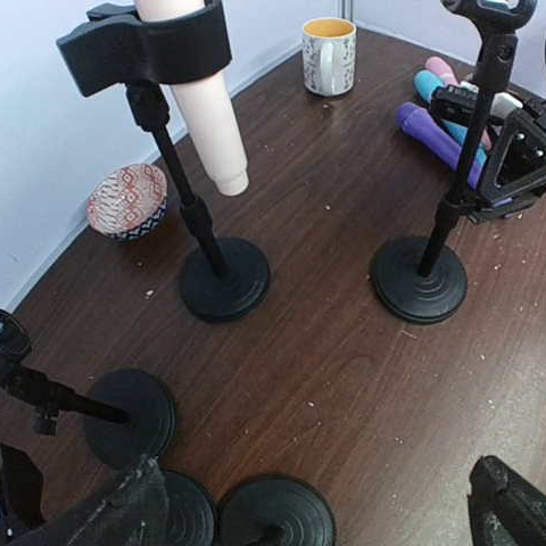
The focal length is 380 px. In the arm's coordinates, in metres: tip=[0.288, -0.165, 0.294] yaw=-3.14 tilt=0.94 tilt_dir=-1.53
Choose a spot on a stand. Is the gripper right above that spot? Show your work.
Stand: at (272, 511)
Spot straight below the gripper: (332, 482)
Error right in the image: about -0.056 m
Error up in the image: about -0.030 m
Image right, in the arm's axes = (cos(yaw), sin(yaw)) = (cos(-3.14), sin(-3.14)) = (-1.000, -0.002)
Image up, in the arm's axes = (-sin(yaw), cos(yaw)) = (0.002, -1.000)
Move = error right * image right + error up * image up = -0.056 * (-1.000, -0.002) + (-0.030) * (0.002, -1.000) = (0.056, 0.030) m
Goal = tip + move = (0.288, -0.165) + (0.056, 0.030) = (0.344, -0.135) m
Distance to move = sqrt(0.056^2 + 0.030^2) = 0.064 m
Lined up (within 0.02 m)? 0.064 >= 0.02, so no
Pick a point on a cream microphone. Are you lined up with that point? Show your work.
Cream microphone: at (204, 99)
Spot straight below the gripper: (332, 482)
Error right in the image: about -0.068 m
Error up in the image: about 0.192 m
Image right, in the arm's axes = (cos(yaw), sin(yaw)) = (cos(-3.14), sin(-3.14)) = (-1.000, -0.002)
Image up, in the arm's axes = (-sin(yaw), cos(yaw)) = (0.002, -1.000)
Move = error right * image right + error up * image up = -0.068 * (-1.000, -0.002) + 0.192 * (0.002, -1.000) = (0.068, -0.192) m
Goal = tip + move = (0.288, -0.165) + (0.068, -0.192) = (0.356, -0.357) m
Distance to move = sqrt(0.068^2 + (-0.192)^2) = 0.204 m
Lined up (within 0.02 m)? 0.204 >= 0.02, so no
